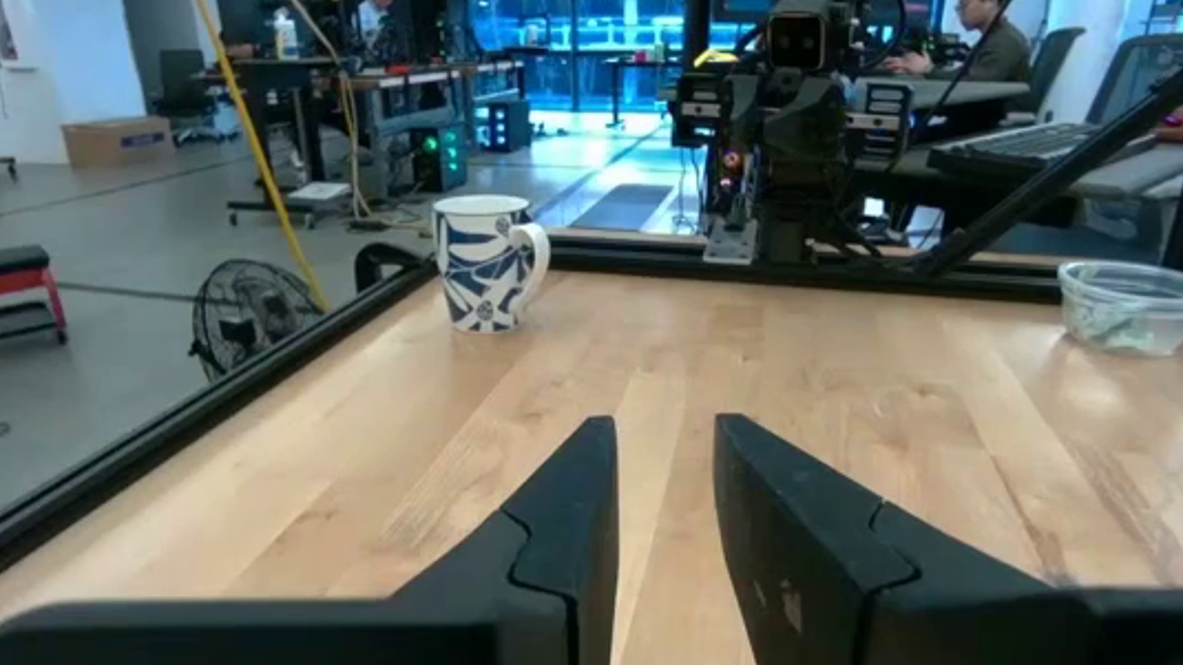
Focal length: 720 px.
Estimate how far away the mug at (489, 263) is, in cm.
61.3
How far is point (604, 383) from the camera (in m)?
0.53
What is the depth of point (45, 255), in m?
2.70
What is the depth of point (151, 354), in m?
2.68
